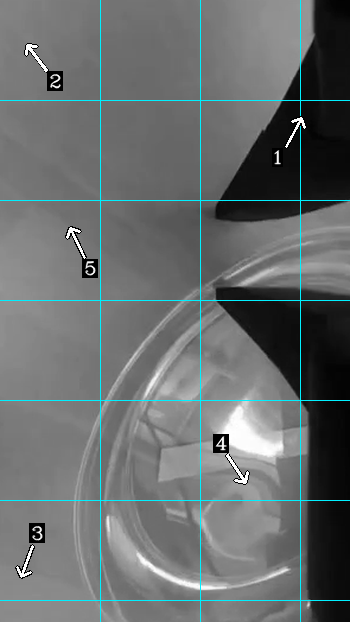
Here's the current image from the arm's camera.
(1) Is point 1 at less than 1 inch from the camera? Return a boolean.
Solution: False
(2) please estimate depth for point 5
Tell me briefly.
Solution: 3.9 inches or so.
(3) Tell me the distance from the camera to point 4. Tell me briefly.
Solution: Maybe 5.4 inches.
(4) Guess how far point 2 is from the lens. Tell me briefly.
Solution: Looks like 3.3 inches.
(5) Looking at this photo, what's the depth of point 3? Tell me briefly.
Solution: Roughly 5.0 inches from the viewpoint.
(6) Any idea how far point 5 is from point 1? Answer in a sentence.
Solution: It's about 2.5 inches.
